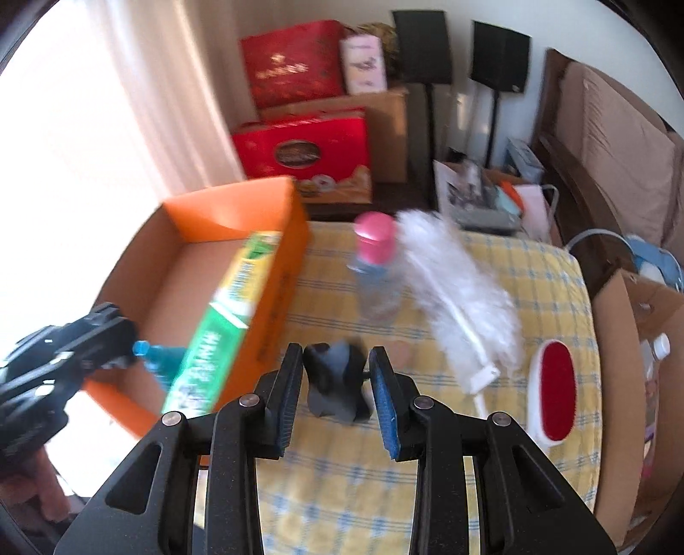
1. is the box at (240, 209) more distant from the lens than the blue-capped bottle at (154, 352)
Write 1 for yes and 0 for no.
1
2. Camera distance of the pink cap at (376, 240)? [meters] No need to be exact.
~0.17 m
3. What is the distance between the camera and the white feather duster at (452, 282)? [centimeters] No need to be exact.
~22 cm
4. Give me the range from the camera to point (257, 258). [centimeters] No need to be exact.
~28 cm
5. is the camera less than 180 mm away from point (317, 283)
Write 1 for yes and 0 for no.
0
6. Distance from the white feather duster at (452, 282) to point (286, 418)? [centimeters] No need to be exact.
~19 cm
